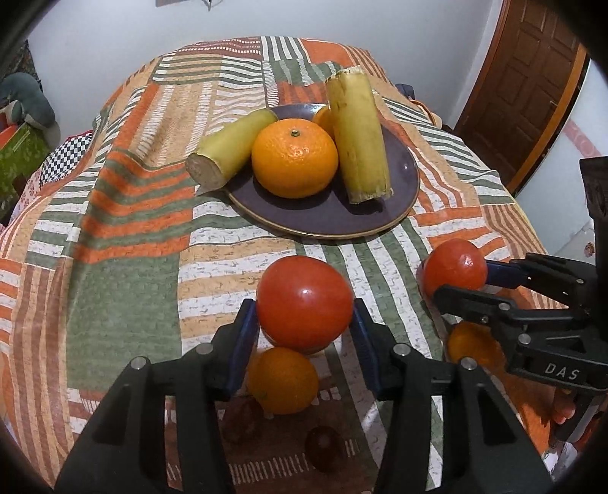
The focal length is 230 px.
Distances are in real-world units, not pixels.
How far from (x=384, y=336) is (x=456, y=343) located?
2.91 inches

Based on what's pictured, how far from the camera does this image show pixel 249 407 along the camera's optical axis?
92 millimetres

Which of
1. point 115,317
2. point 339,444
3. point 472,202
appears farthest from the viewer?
point 472,202

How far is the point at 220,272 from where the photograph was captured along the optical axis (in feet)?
0.47

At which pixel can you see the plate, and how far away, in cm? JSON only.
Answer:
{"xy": [380, 224], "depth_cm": 17.0}

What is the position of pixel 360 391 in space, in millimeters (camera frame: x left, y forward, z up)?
(-30, 107, -80)

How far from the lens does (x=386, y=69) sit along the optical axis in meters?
1.15

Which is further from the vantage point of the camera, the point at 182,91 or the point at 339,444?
the point at 182,91

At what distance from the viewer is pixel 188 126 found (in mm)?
249

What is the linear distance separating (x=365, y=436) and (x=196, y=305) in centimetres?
12.5

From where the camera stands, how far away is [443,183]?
0.23m

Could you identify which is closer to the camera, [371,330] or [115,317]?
[371,330]

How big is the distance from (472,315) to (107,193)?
0.935ft

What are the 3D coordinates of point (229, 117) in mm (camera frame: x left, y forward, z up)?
(94, 249, 159)

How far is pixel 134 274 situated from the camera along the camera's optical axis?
0.437ft

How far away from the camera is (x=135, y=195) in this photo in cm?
17.5

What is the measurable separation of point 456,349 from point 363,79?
0.20 meters

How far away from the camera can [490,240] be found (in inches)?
7.39
